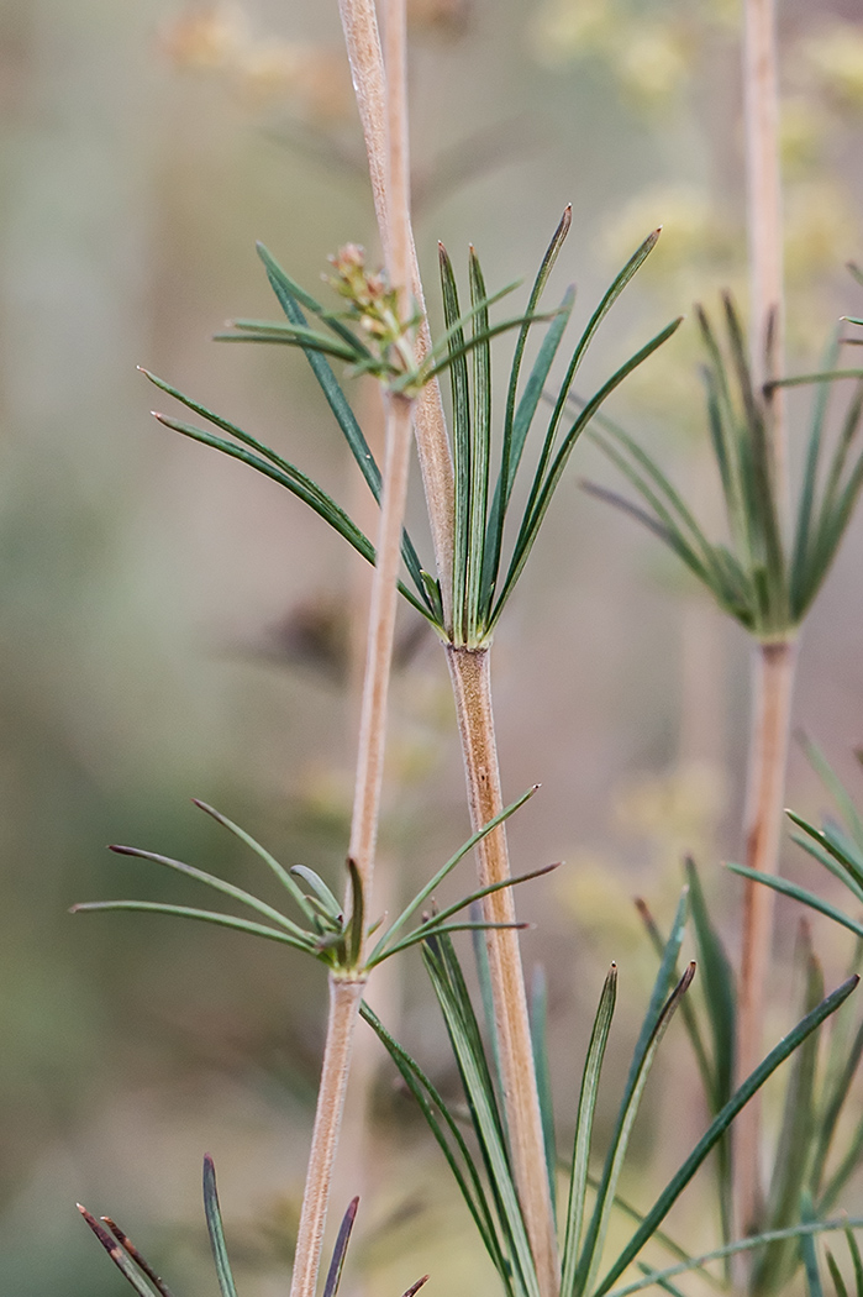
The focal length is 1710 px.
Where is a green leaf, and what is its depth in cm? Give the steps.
Position in the image: (458, 446)
Endpoints: (442, 243), (466, 641)
Size in pixels = √((466 - 442)² + (641 - 243)²) = 399 px
Real size ≈ 2.2 cm
Depth = focal length × real size / size in pixels = 1710 × 2.2 / 399 = 9.4 cm
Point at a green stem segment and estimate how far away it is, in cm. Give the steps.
Position in the image: (759, 906)
Endpoints: (743, 1233), (775, 646)
Size in pixels = √((775 - 743)² + (1233 - 646)²) = 588 px
Real size ≈ 4.2 cm
Depth = focal length × real size / size in pixels = 1710 × 4.2 / 588 = 12.2 cm
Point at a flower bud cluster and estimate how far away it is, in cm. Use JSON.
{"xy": [374, 309], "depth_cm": 8.3}
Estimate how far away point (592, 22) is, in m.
0.172
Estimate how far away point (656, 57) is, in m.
0.167
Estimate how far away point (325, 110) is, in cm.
17.9
